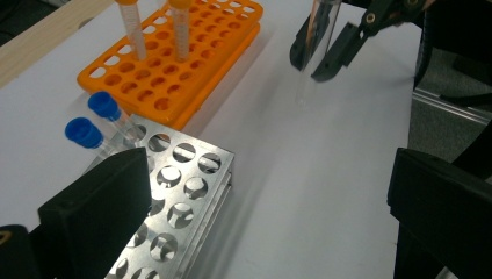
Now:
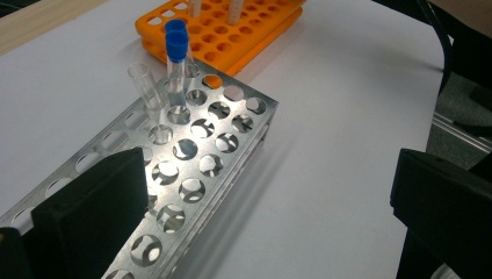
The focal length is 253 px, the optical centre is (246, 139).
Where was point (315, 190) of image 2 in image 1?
[293, 229]
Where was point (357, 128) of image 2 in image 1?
[332, 148]
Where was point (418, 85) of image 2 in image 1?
[391, 87]
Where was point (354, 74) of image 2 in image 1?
[323, 87]
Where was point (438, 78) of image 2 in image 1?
[410, 75]
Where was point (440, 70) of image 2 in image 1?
[412, 65]
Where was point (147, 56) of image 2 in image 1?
hidden
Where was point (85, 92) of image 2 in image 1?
[35, 161]
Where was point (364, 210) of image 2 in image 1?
[348, 243]
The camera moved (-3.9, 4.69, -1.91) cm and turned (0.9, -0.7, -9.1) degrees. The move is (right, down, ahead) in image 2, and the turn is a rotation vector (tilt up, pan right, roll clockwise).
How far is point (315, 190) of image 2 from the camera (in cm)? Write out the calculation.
Same point in image 1: (293, 229)
Lens distortion: small
Corrected for the turn = (293, 229) rotated by (-0.9, 0.7, 9.1) degrees = (281, 240)
Parallax in y = 240 - 190 = 50 px
Pixels from centre = 240 - 139 = 101 px
Depth = (focal length × move down - pixels from centre × move ahead) / parallax = (253 × 4.69 - 101 × (-1.91)) / 50 = (1186.57 - (-192.91)) / 50 = 1379.48 / 50 = 27.6 cm
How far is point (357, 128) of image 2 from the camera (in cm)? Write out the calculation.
Same point in image 1: (332, 148)
Lens distortion: small
Corrected for the turn = (332, 148) rotated by (-0.9, 0.7, 9.1) degrees = (333, 166)
Parallax in y = 166 - 128 = 38 px
Pixels from centre = 166 - 139 = 27 px
Depth = (focal length × move down - pixels from centre × move ahead) / parallax = (253 × 4.69 - 27 × (-1.91)) / 38 = (1186.57 - (-51.57)) / 38 = 1238.14 / 38 = 32.6 cm
